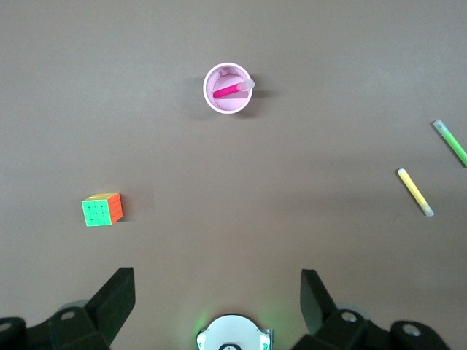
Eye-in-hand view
- how much do we shift the wrist sideways to center the fingers on the slim magenta-pink marker
(Unit: centimetres)
= right by 2.8
- what's the forward distance to the slim magenta-pink marker from the fingertips along the gripper's pointing direction
(Unit: centimetres)
= 36.0
